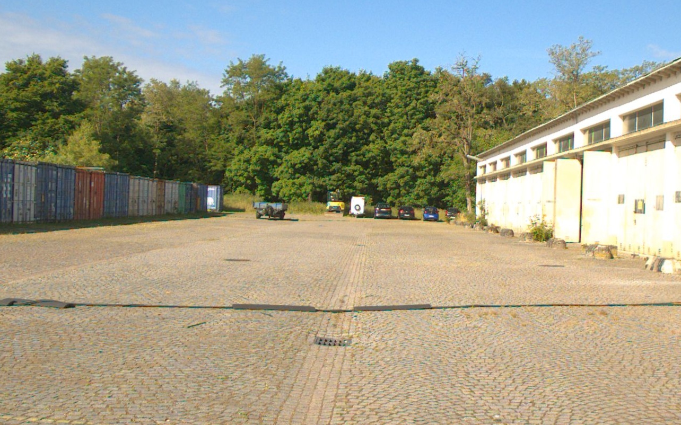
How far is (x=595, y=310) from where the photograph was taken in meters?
12.7

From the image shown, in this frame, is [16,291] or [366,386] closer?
[366,386]

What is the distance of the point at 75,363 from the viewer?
8.19 metres

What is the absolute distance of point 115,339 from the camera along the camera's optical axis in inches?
374

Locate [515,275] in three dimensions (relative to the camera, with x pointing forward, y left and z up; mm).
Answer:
(19060, -3937, -1354)

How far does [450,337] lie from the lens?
10.3 meters

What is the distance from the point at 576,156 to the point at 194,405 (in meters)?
33.5

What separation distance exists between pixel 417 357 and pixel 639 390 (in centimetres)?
248

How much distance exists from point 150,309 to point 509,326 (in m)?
5.00

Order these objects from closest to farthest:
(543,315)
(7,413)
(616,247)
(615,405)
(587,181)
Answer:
(7,413) → (615,405) → (543,315) → (616,247) → (587,181)

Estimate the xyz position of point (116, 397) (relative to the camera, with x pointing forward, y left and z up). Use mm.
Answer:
(6780, 1735, -1369)

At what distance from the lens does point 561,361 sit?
8630 mm

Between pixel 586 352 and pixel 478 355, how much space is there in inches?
46.6

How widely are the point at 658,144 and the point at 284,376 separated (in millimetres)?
22264

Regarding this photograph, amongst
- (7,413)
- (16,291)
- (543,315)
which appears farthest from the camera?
(16,291)

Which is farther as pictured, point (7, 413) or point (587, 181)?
point (587, 181)

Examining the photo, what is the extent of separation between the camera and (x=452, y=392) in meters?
7.27

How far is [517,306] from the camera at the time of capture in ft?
43.8

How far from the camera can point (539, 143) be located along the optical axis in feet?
152

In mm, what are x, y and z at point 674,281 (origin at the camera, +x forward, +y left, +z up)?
(17711, -7056, -1397)

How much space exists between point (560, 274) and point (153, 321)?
36.8 ft

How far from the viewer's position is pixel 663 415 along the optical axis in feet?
21.1
